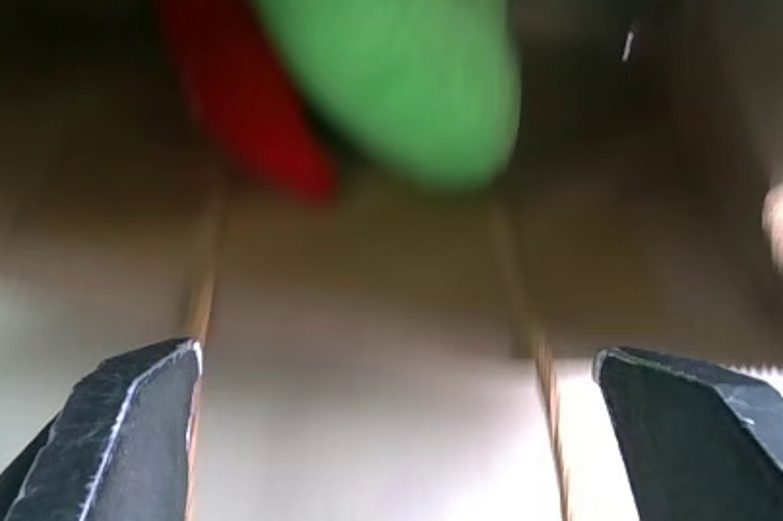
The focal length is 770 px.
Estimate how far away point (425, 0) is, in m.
0.155
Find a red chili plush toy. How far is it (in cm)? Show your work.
Position in the image: (237, 86)
Opposite edges: (182, 80), (270, 45)
Apparent size = √((270 - 182)² + (80 - 45)²) = 95 px
Physical size ≈ 2.0 cm
Distance = focal length × physical size / apparent size = 770 × 2.0 / 95 = 16.2 cm
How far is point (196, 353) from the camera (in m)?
0.094
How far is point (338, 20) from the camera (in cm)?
15.3
